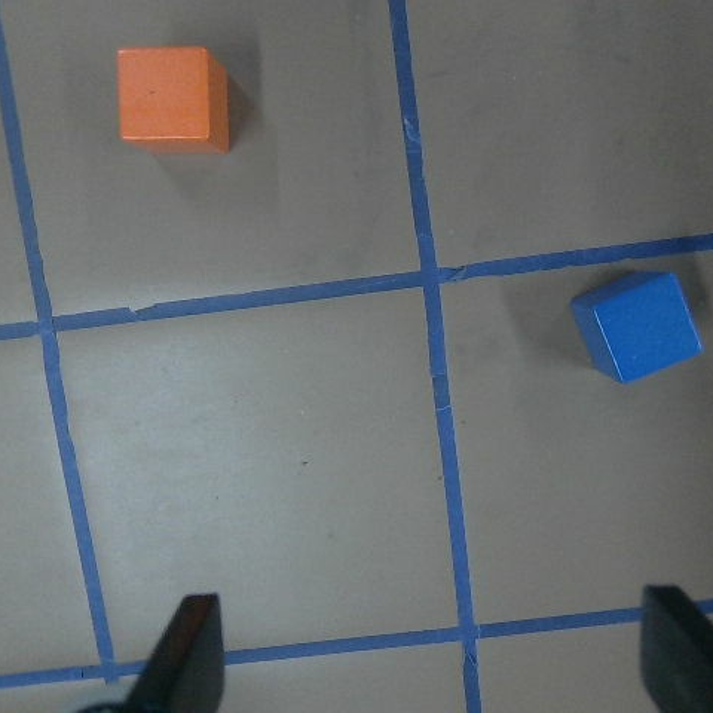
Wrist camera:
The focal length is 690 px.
Measured against the claw, the blue block located at [635, 323] lies right.
Along the tool axis, the blue block located at [635, 323] sits beyond the tool tip by 23.1 cm.
In the tool frame, the up-or-down offset from the tool line to the blue block located at [635, 323] is 5.1 cm up.
